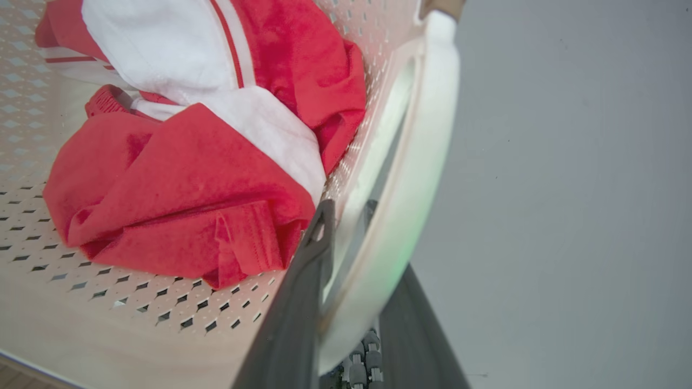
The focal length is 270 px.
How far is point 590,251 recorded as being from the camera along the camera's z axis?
319 millimetres

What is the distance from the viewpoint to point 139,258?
16.7 cm

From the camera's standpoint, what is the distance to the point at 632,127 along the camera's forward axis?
1.309ft

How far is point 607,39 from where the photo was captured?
1.307 feet

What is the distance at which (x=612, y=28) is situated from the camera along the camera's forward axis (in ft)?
1.303

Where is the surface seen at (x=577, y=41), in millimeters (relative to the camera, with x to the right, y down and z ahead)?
(366, -236, 399)

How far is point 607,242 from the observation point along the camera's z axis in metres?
0.318

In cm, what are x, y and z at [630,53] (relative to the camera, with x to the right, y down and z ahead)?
(46.0, -22.3, 39.9)

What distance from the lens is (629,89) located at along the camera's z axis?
40.1cm

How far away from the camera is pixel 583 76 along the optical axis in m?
0.401

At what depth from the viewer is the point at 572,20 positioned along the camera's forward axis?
0.397 meters

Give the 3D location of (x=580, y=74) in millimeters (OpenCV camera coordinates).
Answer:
(369, -184, 401)
